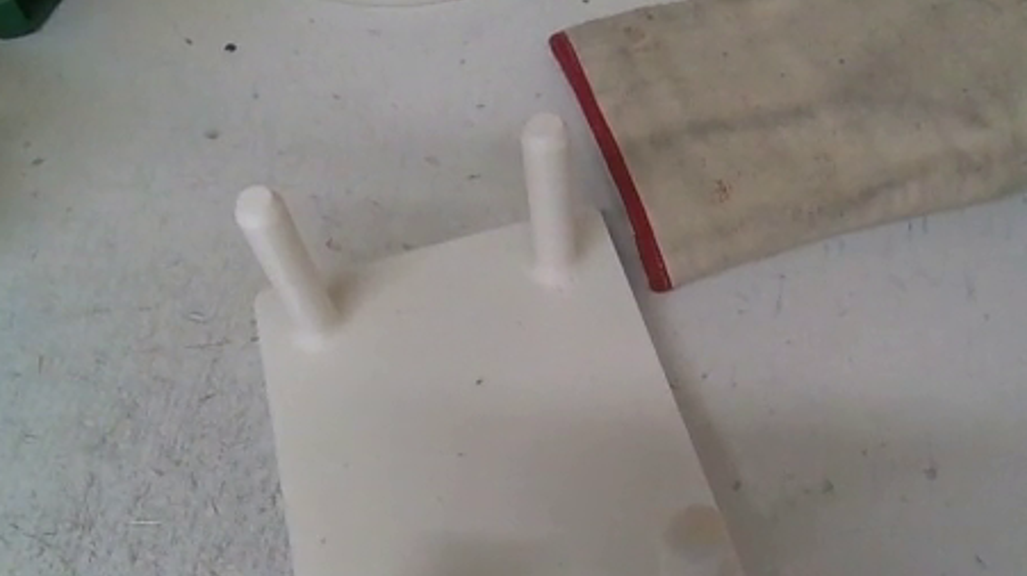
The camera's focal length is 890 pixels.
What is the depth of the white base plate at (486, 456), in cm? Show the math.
Actual span ≈ 11.7 cm
Opposite edges: (291, 542), (685, 437)
Apparent span = √((685 − 291)² + (542 − 437)²) = 408 px
Depth = focal length × actual span ÷ apparent span = 890 × 11.7 ÷ 408 = 25.5 cm
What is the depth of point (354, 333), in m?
0.286
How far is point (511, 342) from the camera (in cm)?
27.9
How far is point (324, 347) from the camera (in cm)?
28.4
